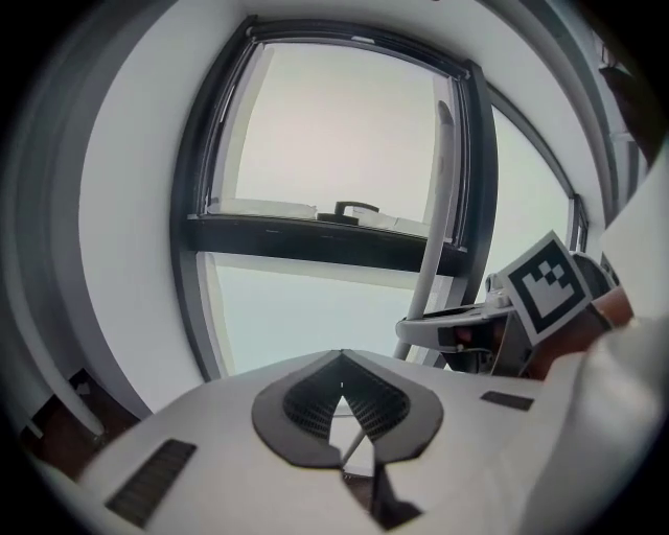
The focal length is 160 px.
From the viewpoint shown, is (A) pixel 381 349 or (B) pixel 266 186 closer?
(B) pixel 266 186

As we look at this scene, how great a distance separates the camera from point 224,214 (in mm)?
371

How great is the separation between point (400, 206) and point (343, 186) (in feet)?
0.630

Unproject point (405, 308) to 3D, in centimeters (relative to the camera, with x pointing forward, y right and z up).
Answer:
(54.1, 25.1, -14.3)

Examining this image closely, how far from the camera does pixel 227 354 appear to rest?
1.745 feet

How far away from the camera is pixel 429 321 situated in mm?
147

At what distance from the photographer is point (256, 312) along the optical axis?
0.494 meters

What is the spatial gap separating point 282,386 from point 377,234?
408mm

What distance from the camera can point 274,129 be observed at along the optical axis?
1.203 ft

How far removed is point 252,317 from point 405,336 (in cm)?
50.4

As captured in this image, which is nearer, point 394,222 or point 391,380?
point 391,380

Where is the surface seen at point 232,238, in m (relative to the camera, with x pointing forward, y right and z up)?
(0.375, -0.278, 0.084)

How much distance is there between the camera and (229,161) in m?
0.378

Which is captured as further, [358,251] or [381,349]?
[381,349]

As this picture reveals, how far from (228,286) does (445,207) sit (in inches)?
23.08

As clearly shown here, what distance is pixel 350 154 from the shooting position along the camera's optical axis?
0.408 m

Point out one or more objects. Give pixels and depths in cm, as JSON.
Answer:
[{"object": "handle", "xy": [438, 231], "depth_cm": 15.8}]

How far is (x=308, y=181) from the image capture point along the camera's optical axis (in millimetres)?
422
